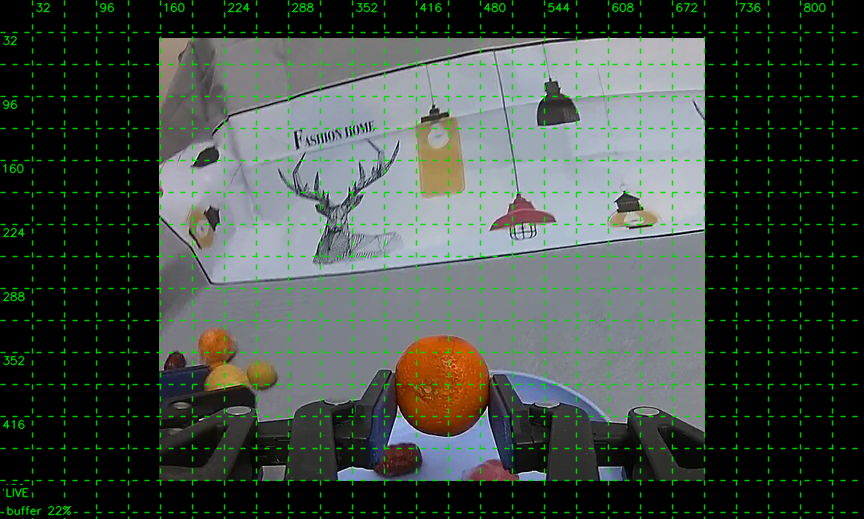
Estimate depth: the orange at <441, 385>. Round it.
13 cm
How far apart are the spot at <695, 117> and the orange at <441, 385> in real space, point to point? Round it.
57 cm
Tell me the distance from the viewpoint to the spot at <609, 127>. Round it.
54 cm
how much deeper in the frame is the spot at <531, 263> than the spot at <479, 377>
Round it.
34 cm
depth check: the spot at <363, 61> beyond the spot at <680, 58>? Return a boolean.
true
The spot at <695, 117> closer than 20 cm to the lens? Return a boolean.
false
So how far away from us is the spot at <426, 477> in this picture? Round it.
26 cm
